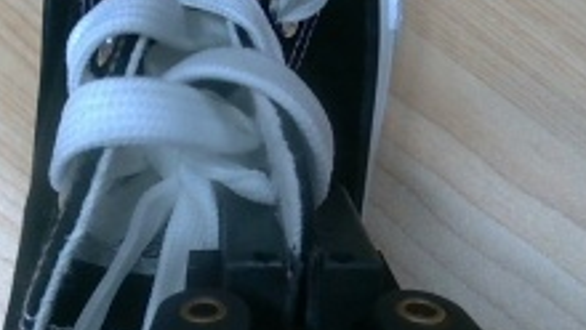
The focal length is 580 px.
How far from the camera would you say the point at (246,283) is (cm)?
7.9 cm.
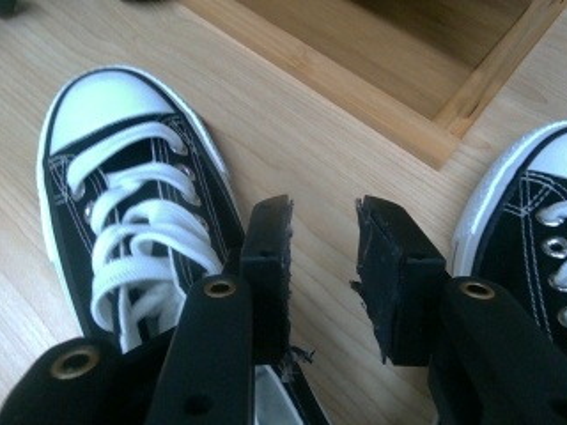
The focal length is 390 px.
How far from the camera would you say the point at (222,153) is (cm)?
22.7 cm.
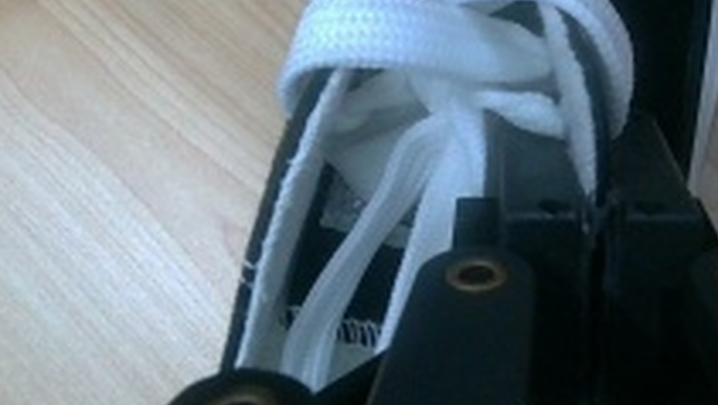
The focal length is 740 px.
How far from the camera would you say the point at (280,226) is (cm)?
11.1 cm.
